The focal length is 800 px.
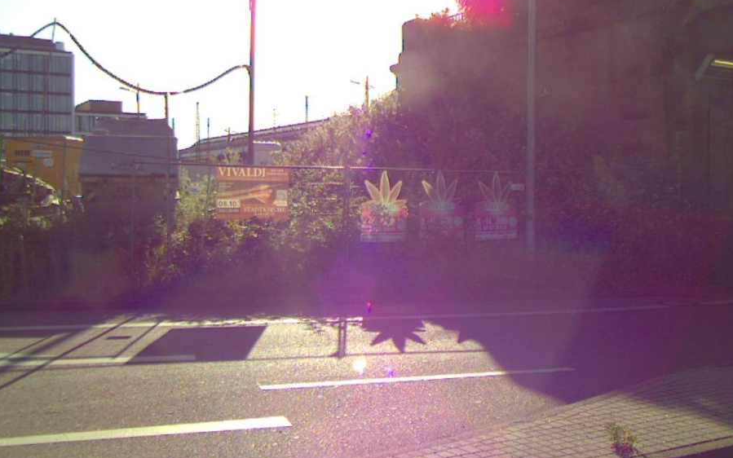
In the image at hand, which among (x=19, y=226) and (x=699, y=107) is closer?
(x=19, y=226)

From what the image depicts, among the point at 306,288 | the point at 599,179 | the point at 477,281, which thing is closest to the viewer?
the point at 306,288

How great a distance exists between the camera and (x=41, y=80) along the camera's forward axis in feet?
81.6

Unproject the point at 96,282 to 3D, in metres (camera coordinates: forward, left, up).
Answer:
(11.71, 3.92, -0.74)

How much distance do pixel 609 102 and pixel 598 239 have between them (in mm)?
3448

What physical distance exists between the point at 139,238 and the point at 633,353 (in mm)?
8017

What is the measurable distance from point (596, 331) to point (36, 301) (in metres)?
7.48

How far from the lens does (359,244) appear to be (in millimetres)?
13855

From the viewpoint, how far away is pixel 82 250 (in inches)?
492

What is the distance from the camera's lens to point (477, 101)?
18.8 meters

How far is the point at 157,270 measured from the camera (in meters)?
12.0

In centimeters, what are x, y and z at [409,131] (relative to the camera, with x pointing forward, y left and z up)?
(1903, -102, 224)

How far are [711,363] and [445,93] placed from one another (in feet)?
41.2

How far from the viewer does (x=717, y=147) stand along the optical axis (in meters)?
16.4

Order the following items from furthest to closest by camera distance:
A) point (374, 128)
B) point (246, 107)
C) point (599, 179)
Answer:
point (246, 107), point (374, 128), point (599, 179)

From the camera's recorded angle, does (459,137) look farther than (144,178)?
Yes

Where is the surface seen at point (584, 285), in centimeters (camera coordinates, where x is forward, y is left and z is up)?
(1398, -378, -94)

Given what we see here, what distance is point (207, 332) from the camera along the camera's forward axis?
915 centimetres

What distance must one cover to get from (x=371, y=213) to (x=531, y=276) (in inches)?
115

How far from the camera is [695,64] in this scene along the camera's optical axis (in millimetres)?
15514

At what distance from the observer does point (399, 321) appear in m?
10.3

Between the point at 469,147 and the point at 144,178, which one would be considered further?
the point at 469,147

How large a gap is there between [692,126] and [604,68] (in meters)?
2.46
